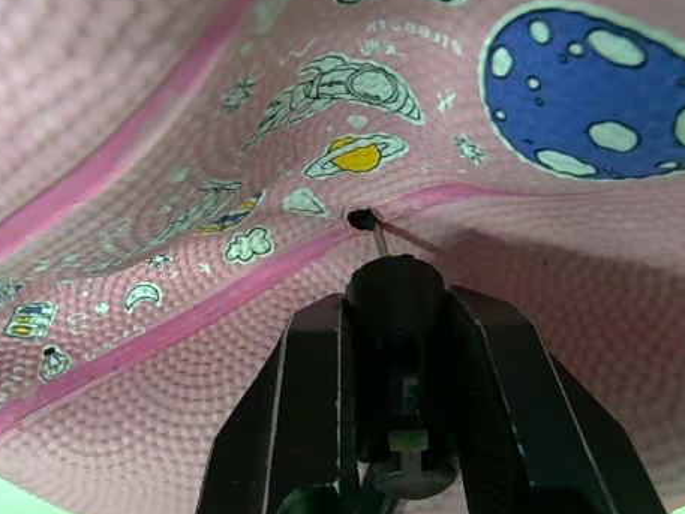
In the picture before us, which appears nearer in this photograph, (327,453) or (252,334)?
(327,453)

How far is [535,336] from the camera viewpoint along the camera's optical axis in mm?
76

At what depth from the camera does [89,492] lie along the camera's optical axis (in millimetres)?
112

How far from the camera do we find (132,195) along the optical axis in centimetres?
6.7

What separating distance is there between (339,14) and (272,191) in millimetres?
46

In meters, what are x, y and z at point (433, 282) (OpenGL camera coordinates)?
(0.015, -0.004, -0.094)

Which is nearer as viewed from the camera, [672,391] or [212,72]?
[212,72]

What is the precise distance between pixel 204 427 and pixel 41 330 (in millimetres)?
37

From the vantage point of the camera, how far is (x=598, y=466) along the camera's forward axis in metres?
0.061

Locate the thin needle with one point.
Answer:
(376,228)

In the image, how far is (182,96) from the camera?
0.197 feet

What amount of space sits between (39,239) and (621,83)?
6.8cm

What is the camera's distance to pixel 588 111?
67 mm

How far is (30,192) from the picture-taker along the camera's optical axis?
62 millimetres

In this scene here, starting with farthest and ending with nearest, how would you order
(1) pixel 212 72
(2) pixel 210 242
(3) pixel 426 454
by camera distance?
(2) pixel 210 242, (3) pixel 426 454, (1) pixel 212 72

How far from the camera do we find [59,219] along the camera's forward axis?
0.215ft

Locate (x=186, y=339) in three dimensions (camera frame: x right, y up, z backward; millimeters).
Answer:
(-32, -17, -119)
